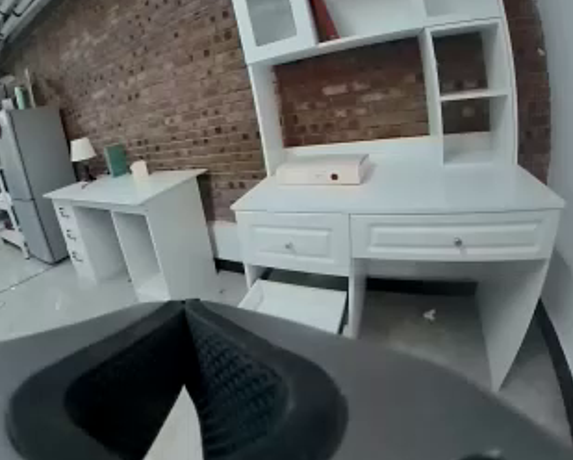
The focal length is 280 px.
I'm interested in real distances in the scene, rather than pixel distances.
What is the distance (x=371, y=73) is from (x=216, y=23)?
83.3 cm

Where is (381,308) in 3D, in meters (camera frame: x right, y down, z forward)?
(0.498, 0.408, 1.529)

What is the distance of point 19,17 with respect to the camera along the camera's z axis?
4.176ft

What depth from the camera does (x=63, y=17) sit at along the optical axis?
134.5 cm

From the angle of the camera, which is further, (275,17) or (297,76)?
(297,76)

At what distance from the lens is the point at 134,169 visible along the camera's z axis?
1.577m

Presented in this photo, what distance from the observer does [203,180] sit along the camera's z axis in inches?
65.66

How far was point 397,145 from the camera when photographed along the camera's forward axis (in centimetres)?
125.1

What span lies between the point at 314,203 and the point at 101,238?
5.044 feet

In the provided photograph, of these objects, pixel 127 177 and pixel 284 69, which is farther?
pixel 127 177

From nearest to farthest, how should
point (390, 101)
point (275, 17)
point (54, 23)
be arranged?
point (275, 17) < point (390, 101) < point (54, 23)

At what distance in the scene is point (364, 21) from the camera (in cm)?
104.7

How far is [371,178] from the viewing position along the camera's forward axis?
1036 mm

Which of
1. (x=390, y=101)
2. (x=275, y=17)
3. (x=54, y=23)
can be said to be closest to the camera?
(x=275, y=17)

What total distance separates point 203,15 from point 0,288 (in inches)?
101.15

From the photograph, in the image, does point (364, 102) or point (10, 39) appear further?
point (10, 39)

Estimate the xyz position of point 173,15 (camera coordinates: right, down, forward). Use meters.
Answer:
(-0.571, -1.228, 1.227)

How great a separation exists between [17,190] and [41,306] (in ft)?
3.571

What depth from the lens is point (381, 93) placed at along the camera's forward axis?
121.0 cm

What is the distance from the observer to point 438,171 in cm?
101.0

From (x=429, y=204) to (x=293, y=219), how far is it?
0.383 meters

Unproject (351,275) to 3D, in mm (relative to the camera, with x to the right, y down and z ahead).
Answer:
(201, 140, 915)

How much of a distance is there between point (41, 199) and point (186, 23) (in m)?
1.802
